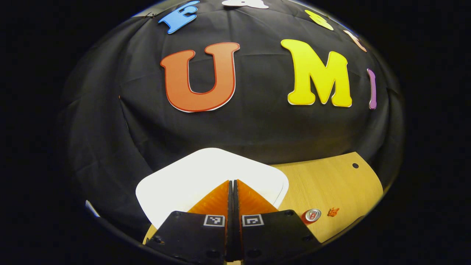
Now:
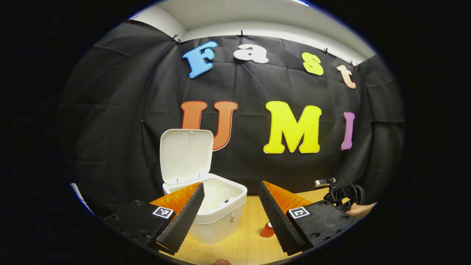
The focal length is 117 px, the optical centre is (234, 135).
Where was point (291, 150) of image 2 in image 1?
[323, 101]
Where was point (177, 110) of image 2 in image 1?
[157, 70]
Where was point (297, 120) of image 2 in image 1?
[325, 64]
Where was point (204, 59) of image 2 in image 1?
[184, 14]
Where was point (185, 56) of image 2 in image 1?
[161, 20]
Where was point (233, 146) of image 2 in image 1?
[241, 100]
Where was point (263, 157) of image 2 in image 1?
[288, 111]
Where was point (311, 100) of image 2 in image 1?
[332, 48]
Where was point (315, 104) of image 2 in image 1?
[338, 52]
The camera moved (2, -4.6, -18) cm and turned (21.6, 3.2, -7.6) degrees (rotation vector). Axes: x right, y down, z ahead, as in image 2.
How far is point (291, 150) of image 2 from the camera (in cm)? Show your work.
Same point in image 1: (323, 101)
Lens distortion: too large to triangulate
Estimated depth ≈ 54.7 cm
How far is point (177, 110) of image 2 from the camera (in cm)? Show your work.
Same point in image 1: (157, 70)
Lens distortion: too large to triangulate
Estimated depth ≈ 57.4 cm
